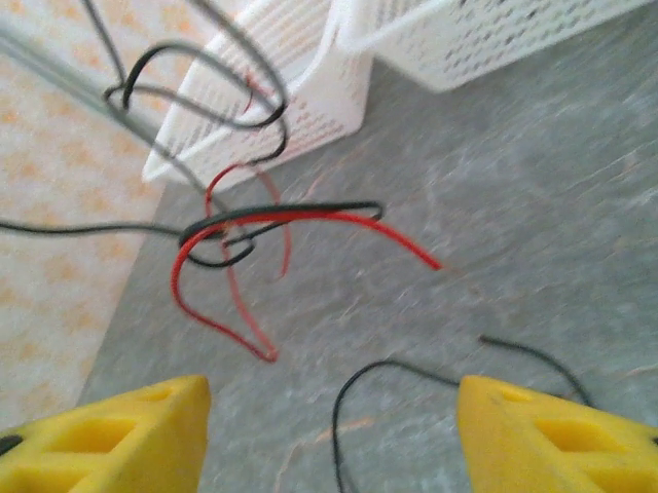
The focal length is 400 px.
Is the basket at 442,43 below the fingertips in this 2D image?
No.
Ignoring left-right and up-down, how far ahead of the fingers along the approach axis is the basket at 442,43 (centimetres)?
About 27.2 cm.
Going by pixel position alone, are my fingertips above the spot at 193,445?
Yes.
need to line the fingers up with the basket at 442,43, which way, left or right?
Right.
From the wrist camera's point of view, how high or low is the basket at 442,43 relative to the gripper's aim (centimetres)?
Up by 7.6 cm.
